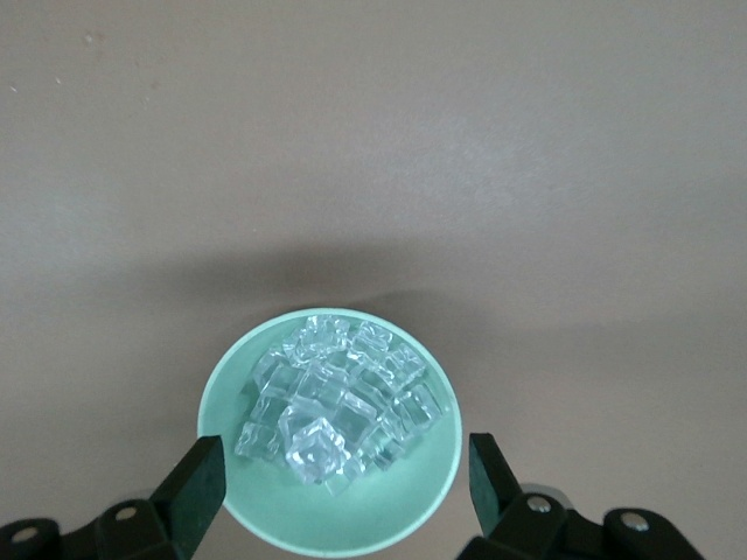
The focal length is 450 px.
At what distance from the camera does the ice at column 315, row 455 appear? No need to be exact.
25 cm
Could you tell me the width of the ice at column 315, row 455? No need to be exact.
3 cm
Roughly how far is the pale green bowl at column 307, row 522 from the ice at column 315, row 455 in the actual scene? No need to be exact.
4 cm
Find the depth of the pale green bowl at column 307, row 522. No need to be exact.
25 cm
